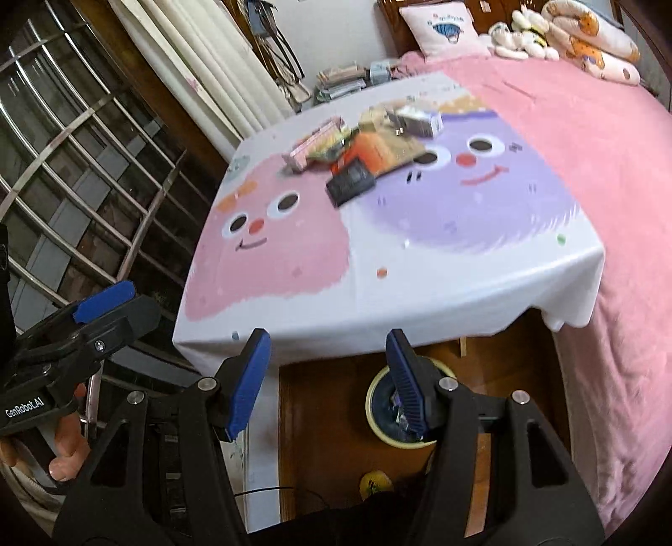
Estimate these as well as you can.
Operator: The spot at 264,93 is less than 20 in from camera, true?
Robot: no
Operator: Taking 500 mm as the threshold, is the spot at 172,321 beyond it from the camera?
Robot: yes
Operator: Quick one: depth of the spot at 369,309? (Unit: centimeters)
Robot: about 31.6 cm
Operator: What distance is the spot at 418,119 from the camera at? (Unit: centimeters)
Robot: about 43.0 cm
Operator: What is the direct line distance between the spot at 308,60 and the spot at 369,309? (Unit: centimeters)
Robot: about 169.6 cm
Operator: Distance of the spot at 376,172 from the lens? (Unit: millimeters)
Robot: about 430 mm
